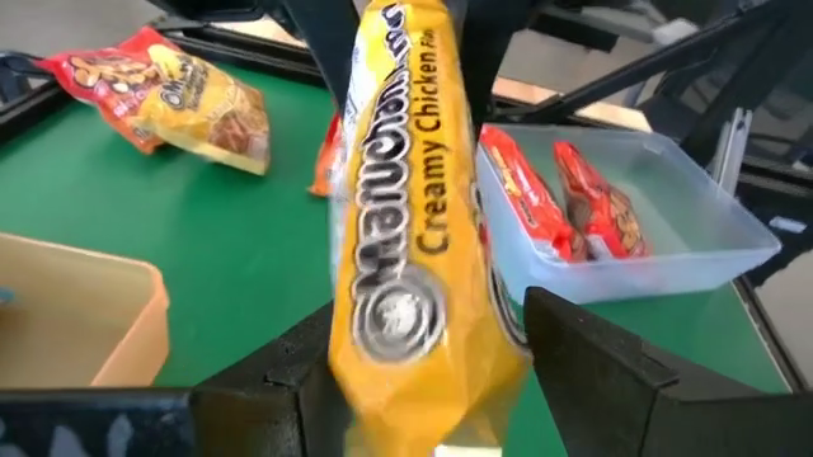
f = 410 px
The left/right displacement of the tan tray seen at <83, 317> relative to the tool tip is 23 cm to the left.
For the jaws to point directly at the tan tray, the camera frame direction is down.
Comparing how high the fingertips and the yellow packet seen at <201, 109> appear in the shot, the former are lower.
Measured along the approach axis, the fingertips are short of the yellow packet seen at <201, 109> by 28 cm.
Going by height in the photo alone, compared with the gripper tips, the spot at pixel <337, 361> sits lower.
